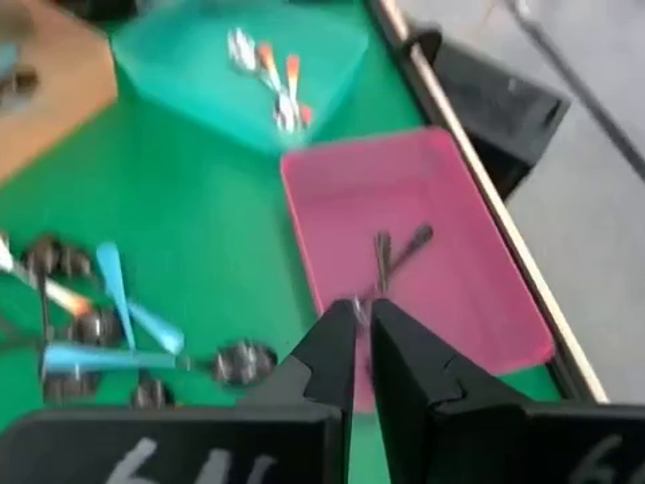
**Question:** What's the spacing between the jaw tips and the blue handle at x=70, y=356?
**Answer:** Approx. 35.8 cm

